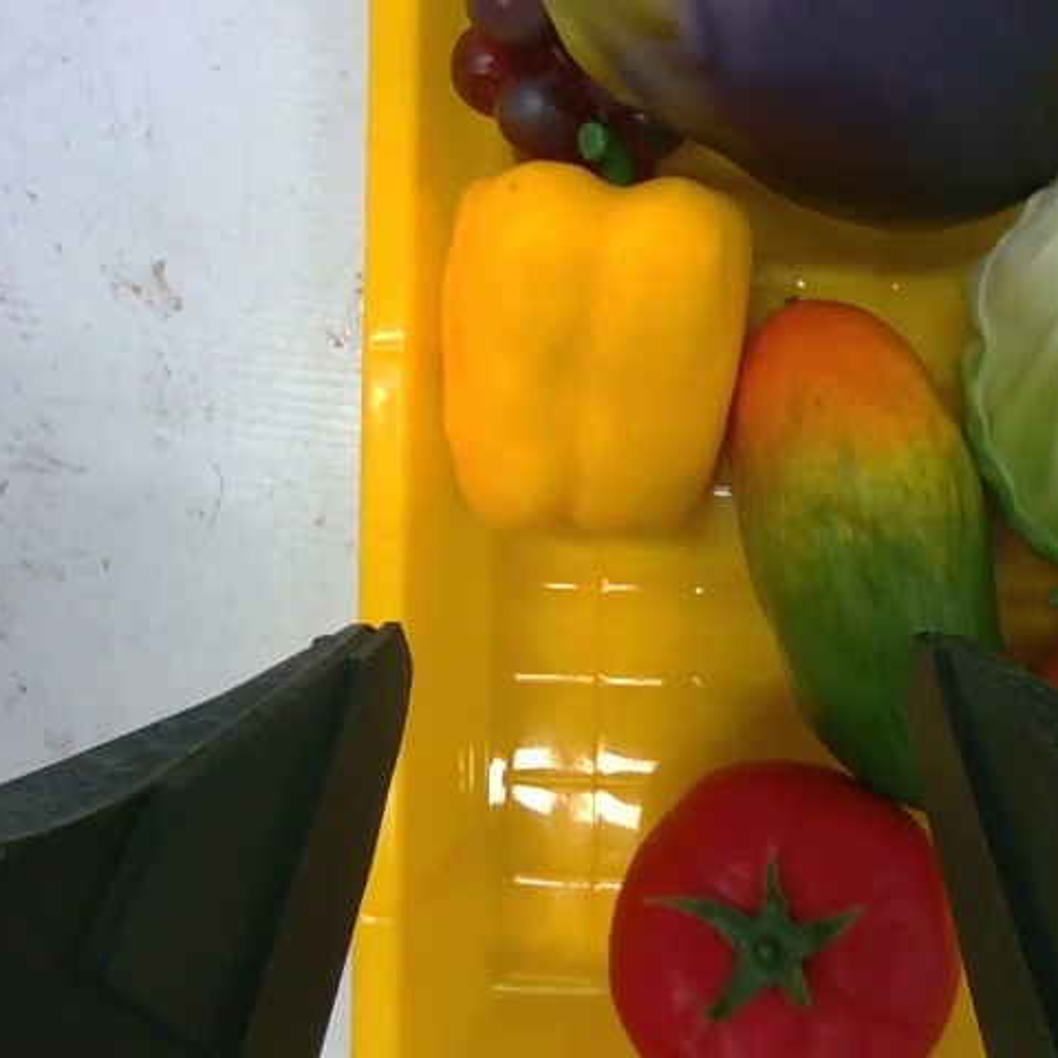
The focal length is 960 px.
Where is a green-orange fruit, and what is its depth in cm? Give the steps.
Location: (856, 494)
Opposite edges: (817, 301), (921, 798)
Apparent size = √((921 - 817)² + (798 - 301)²) = 508 px
True size ≈ 11.4 cm
Depth = focal length × true size / apparent size = 960 × 11.4 / 508 = 21.5 cm
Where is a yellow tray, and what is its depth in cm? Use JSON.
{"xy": [598, 684], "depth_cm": 26.5}
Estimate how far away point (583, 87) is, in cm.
20.6
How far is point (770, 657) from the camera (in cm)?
26.2
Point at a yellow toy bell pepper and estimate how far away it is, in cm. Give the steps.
Location: (598, 270)
Opposite edges: (566, 526), (609, 183)
Apparent size = √((609 - 566)² + (526 - 183)²) = 346 px
True size ≈ 7.3 cm
Depth = focal length × true size / apparent size = 960 × 7.3 / 346 = 20.3 cm
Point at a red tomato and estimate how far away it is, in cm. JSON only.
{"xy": [779, 942], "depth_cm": 19.9}
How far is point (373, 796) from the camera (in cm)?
13.7
